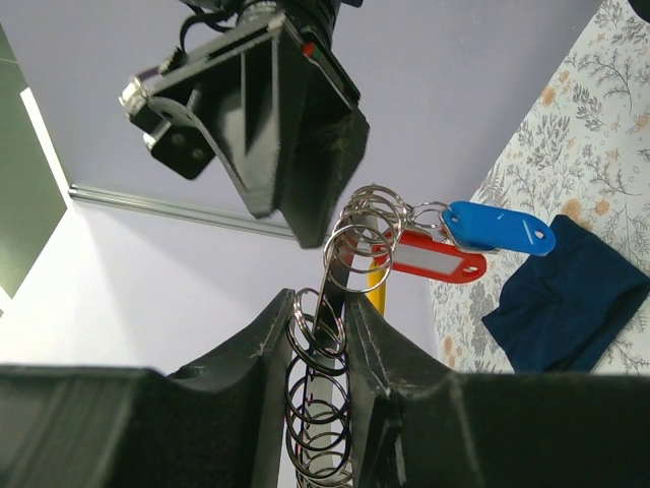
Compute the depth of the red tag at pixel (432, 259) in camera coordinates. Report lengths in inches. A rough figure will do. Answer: 6
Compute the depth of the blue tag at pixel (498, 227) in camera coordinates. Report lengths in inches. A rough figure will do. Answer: 6
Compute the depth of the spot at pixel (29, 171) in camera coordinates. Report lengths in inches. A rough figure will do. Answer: 104
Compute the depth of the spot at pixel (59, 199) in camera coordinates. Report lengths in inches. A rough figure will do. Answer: 107
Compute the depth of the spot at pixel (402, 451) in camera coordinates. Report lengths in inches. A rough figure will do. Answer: 2
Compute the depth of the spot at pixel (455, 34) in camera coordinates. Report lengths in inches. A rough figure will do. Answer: 26
